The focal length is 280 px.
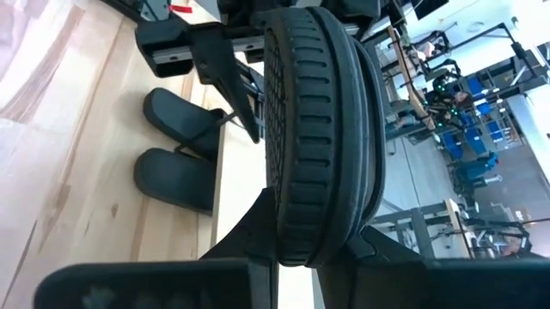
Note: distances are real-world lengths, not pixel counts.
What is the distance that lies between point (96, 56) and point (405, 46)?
3896mm

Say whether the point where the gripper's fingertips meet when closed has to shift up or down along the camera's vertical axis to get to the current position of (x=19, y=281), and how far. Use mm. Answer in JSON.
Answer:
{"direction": "down", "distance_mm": 125}

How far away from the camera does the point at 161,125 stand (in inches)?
19.23

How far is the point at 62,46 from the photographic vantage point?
1.393 ft

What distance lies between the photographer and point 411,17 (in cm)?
371.2

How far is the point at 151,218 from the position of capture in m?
0.44

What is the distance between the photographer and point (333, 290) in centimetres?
7.8

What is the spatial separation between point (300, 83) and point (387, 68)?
166.83 inches

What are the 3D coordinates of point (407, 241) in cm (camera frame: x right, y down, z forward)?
(143.3, 94.7, 297.1)

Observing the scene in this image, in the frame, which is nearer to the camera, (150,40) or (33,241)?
(150,40)

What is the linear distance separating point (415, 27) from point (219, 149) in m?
4.28

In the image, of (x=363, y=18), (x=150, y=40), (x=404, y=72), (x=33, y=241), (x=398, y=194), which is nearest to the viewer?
(x=150, y=40)

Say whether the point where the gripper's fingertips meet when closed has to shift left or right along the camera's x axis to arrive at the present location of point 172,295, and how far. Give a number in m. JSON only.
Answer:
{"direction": "left", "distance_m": 0.023}

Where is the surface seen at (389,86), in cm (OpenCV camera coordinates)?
(143.7, -82.6, 345.1)

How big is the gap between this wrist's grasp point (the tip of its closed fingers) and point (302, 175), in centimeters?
4.4

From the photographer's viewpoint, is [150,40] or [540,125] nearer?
[150,40]

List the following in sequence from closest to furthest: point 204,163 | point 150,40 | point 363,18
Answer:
point 150,40, point 363,18, point 204,163

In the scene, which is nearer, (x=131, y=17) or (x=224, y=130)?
(x=224, y=130)

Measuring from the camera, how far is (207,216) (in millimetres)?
520

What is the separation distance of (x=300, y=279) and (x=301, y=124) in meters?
0.42

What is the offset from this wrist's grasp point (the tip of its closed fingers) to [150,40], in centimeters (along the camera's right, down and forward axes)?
(-9.9, -10.0, 9.2)

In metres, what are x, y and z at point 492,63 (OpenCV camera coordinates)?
(2.884, -1.170, 3.640)

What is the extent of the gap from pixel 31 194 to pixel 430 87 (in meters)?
3.75

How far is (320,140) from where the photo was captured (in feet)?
0.22

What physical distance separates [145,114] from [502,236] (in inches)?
134.89

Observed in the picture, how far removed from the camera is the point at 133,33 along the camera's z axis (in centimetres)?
53.2

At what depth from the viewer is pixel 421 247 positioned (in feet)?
8.73
